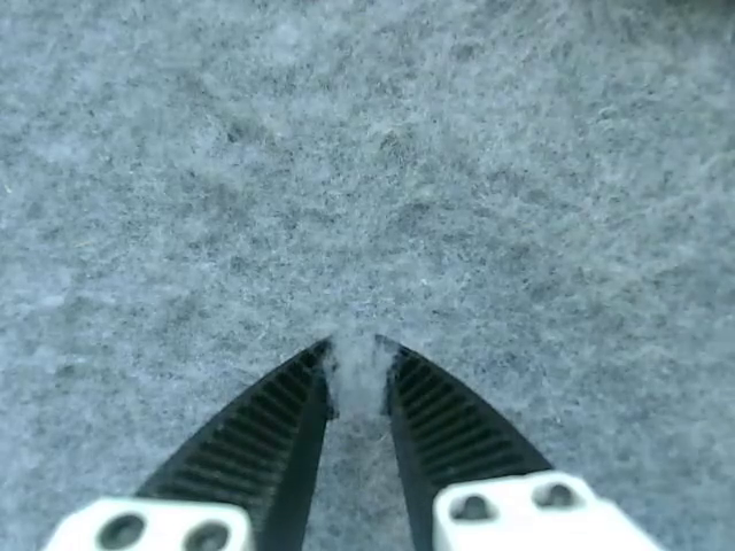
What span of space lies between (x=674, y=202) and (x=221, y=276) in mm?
118

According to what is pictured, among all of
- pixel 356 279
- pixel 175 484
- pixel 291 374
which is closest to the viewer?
pixel 175 484

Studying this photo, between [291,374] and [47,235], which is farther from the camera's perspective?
[47,235]

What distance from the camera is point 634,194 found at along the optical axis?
13.3 centimetres

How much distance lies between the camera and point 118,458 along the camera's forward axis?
0.451 ft

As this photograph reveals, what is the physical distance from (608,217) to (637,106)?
1.18 inches

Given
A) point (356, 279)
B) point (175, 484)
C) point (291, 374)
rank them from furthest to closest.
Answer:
point (356, 279), point (291, 374), point (175, 484)

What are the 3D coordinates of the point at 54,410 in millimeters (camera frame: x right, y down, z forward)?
(-83, 36, 139)

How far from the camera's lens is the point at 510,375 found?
0.132 m

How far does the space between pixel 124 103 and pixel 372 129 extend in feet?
0.223

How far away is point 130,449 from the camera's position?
0.137 m

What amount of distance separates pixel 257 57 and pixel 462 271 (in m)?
0.079

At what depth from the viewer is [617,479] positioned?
0.425ft

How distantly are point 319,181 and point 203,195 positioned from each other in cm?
3.1

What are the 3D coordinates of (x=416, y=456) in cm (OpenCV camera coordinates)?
(0.9, 3.2, 9.2)

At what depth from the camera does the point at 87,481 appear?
138mm

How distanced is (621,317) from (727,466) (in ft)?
0.146

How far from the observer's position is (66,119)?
0.142 meters

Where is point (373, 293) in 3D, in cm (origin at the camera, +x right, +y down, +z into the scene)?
(0.2, 0.5, 13.6)

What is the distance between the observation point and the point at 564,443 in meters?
0.131

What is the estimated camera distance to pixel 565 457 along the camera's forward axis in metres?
0.131

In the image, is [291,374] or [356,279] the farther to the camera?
[356,279]

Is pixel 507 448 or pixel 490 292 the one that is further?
pixel 490 292
